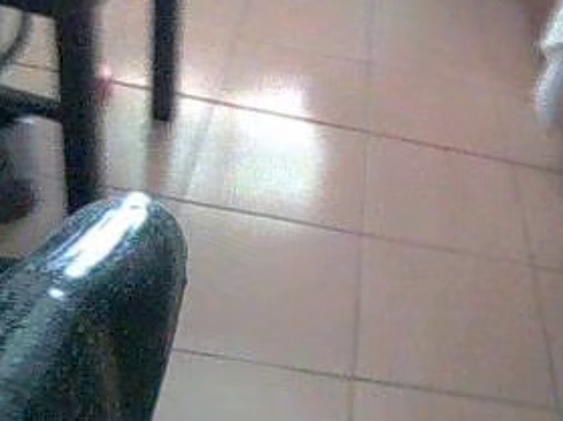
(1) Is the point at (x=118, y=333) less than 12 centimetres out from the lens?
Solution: yep
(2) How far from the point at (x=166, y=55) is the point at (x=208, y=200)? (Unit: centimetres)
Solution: The point at (x=208, y=200) and the point at (x=166, y=55) are 23.4 centimetres apart.
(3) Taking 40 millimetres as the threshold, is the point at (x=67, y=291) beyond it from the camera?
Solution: yep
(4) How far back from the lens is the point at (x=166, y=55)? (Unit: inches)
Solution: The range from the camera to the point at (x=166, y=55) is 49.1 inches.
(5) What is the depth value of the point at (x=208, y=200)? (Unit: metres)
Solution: The point at (x=208, y=200) is at a depth of 1.193 metres.
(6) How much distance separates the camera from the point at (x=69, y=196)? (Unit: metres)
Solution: The point at (x=69, y=196) appears at a camera distance of 1.008 metres.
